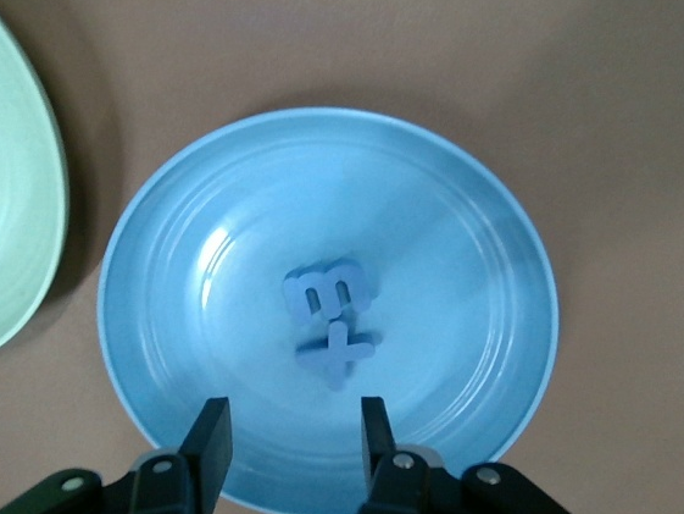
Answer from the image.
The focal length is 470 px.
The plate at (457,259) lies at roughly 20.9 cm from the camera.
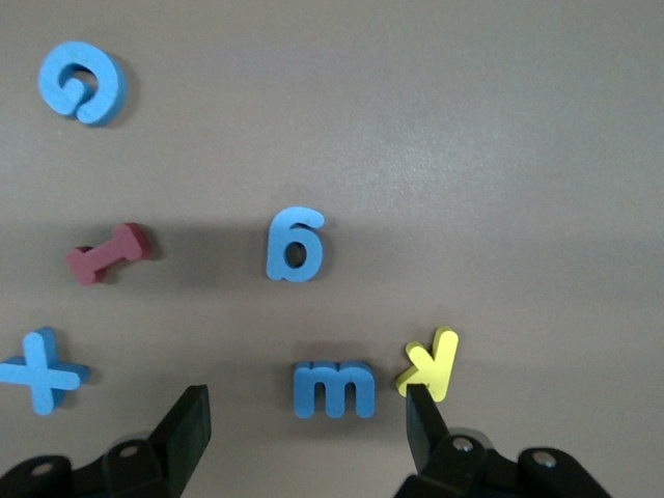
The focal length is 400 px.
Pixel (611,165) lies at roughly 17.9 cm from the camera.
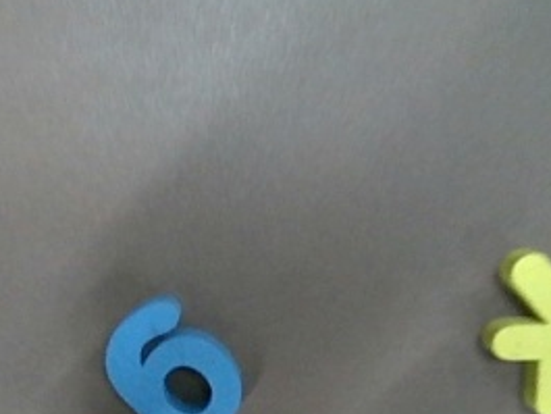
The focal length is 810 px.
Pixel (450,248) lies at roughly 18.5 cm from the camera.
